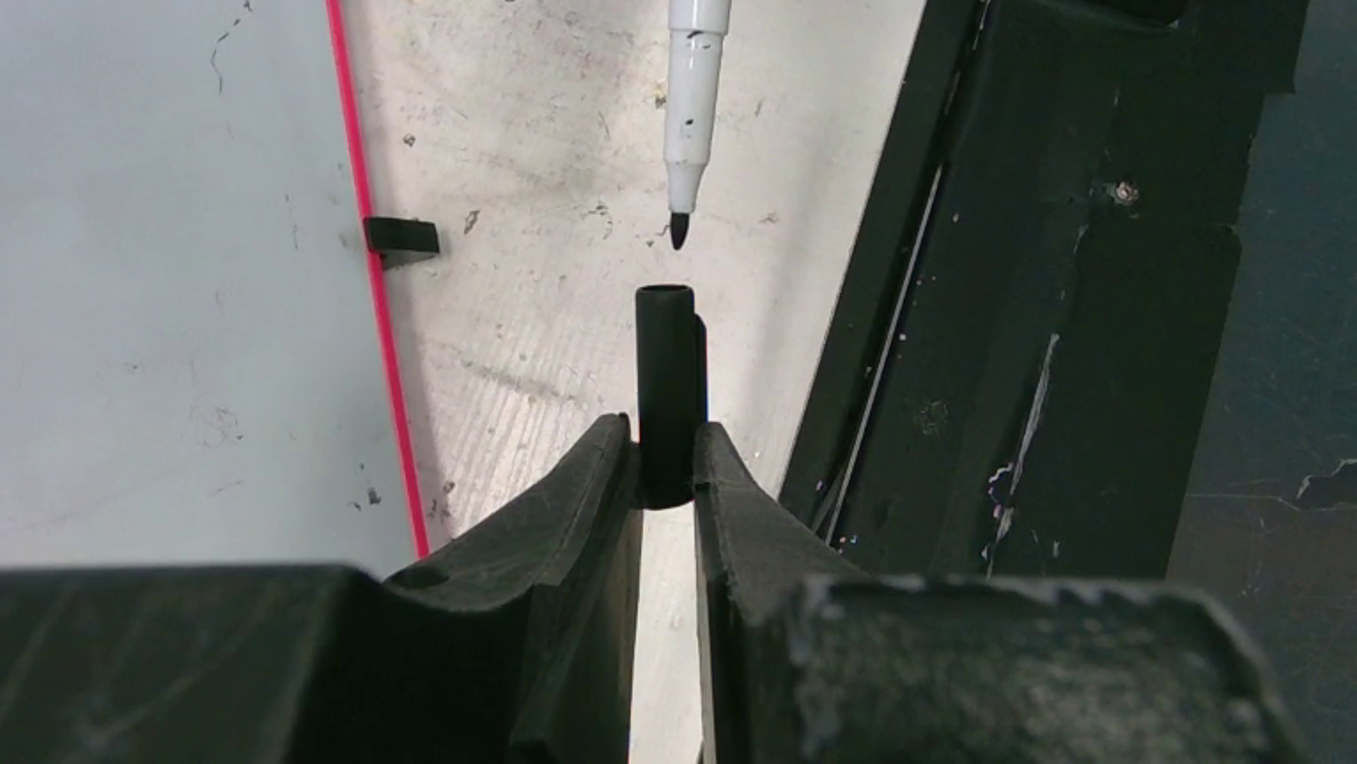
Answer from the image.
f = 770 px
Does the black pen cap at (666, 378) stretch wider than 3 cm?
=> No
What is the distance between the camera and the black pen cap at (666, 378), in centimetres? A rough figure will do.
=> 14
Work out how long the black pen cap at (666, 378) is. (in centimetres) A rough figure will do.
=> 4
